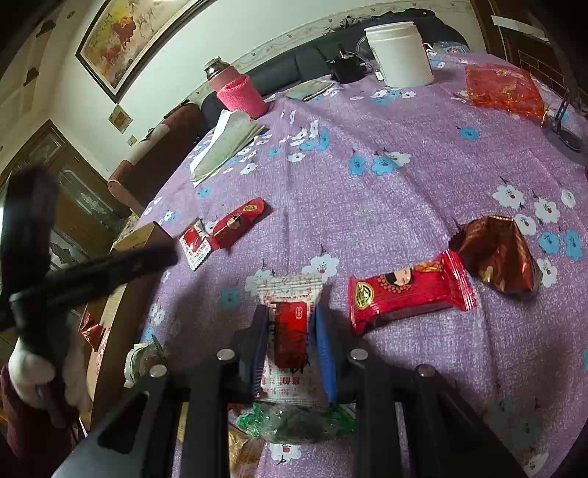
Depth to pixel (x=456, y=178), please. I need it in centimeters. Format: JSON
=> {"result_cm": 12.7}
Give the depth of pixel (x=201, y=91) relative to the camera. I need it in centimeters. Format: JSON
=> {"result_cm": 138.0}
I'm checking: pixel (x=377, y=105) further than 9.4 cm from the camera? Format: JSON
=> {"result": true}
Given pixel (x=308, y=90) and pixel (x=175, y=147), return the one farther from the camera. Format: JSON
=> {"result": "pixel (x=175, y=147)"}
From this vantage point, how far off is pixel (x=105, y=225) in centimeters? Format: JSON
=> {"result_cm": 237.8}
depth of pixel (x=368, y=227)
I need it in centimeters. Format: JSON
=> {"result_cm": 14.6}
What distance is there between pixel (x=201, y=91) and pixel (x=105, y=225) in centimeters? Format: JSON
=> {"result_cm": 233.2}
